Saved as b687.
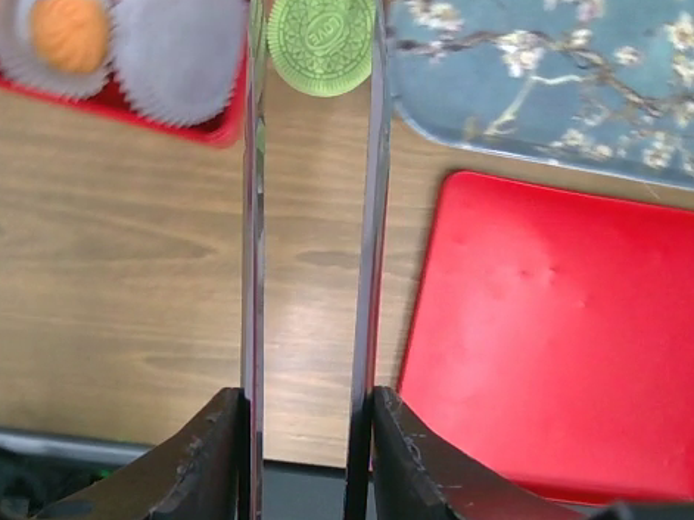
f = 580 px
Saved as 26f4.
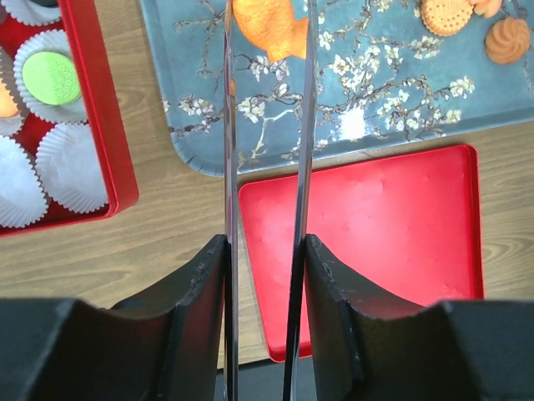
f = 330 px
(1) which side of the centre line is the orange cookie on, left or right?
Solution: Right.
